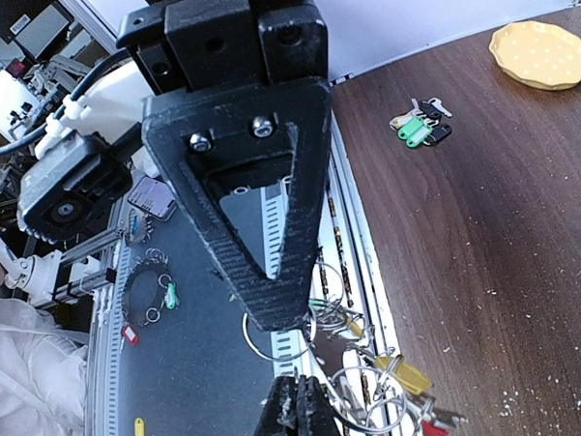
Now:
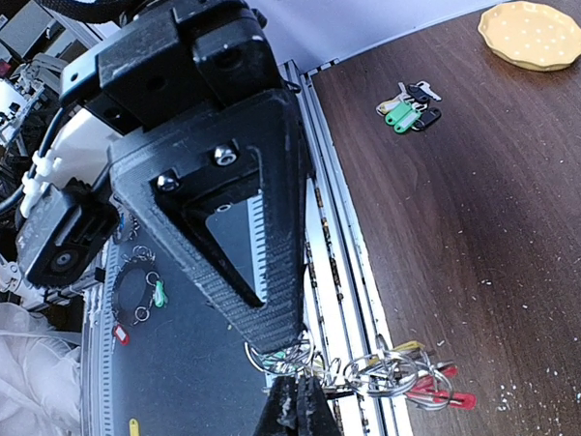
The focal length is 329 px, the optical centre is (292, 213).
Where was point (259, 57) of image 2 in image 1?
moved
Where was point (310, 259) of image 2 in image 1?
[322, 265]
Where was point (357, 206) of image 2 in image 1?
[369, 217]
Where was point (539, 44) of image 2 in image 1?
[548, 64]
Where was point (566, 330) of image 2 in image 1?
[567, 339]
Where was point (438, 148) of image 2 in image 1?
[448, 163]
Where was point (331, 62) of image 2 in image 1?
[345, 76]
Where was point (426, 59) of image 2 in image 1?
[438, 76]
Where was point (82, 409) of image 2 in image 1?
[86, 407]
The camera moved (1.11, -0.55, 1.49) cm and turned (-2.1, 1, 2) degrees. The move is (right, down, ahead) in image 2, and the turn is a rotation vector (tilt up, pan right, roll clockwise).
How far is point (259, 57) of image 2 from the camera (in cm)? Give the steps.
Same point in image 1: it moved, so can't triangulate
Estimated depth ~ 8.1 cm
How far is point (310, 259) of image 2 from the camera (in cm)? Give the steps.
Same point in image 1: (322, 265)
Lens distortion: small
Corrected for the turn = (322, 265) rotated by (2.1, -1, -2) degrees = (318, 252)
Shift in x = 318 - 310 = 8 px, too small to triangulate
Estimated depth ~ 42.6 cm
